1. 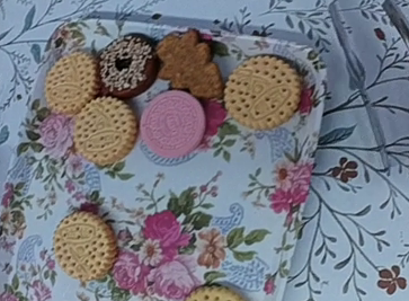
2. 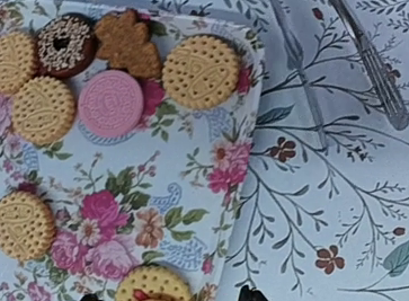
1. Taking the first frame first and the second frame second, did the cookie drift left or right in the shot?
left
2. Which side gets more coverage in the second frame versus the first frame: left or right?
right
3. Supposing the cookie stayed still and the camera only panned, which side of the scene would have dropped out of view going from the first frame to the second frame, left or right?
left
